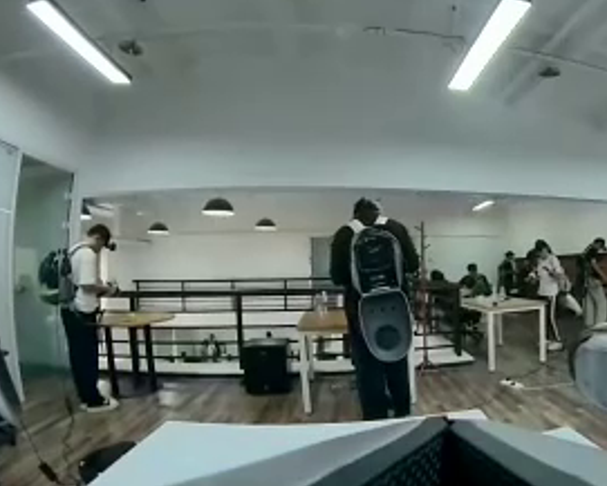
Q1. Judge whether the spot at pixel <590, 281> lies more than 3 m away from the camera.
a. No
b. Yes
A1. b. Yes

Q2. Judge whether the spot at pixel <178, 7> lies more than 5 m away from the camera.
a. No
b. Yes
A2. a. No

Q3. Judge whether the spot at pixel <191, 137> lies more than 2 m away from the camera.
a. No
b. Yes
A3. b. Yes

